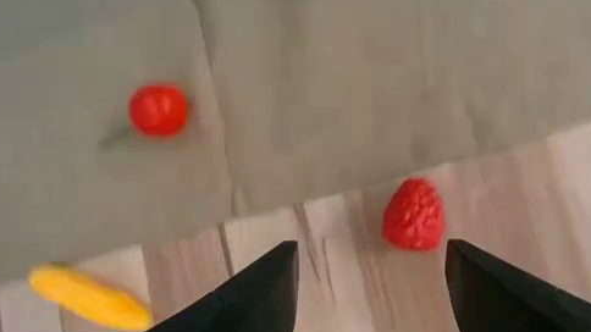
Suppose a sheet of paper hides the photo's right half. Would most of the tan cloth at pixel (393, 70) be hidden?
yes
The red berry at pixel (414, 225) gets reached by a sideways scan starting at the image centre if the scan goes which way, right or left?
right
